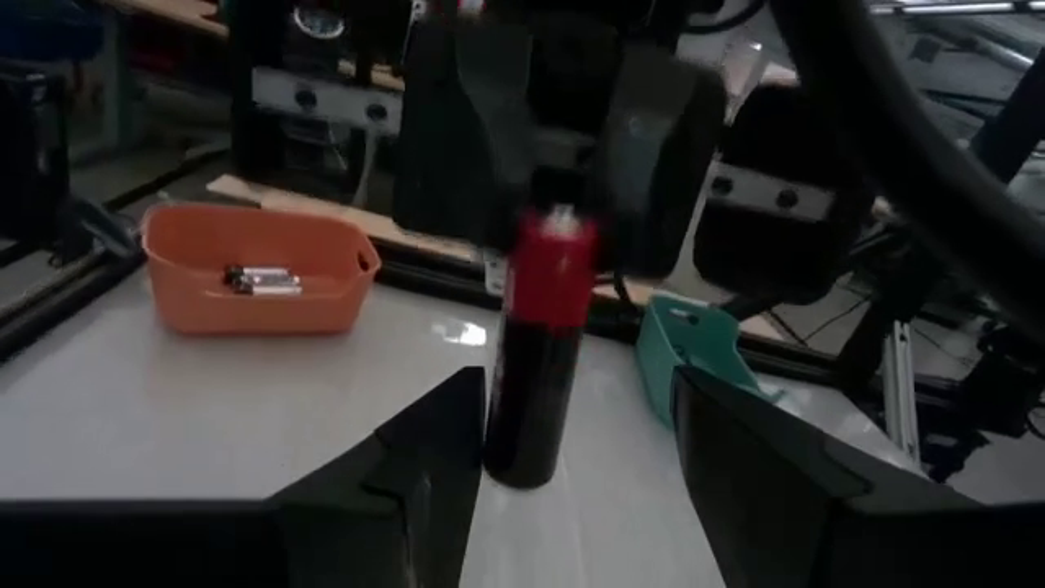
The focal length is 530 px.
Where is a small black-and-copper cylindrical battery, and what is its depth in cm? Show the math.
Pixel: (549, 285)
Endpoints: (499, 342), (577, 352)
Apparent size = √((577 − 499)² + (352 − 342)²) = 79 px
Real size ≈ 1.4 cm
Distance from the camera = focal length × real size / apparent size = 530 × 1.4 / 79 = 9.4 cm
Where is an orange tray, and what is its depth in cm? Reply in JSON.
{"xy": [204, 237], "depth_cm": 41.4}
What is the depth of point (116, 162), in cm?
249.0
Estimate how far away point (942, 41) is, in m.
4.396
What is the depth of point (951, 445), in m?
0.650
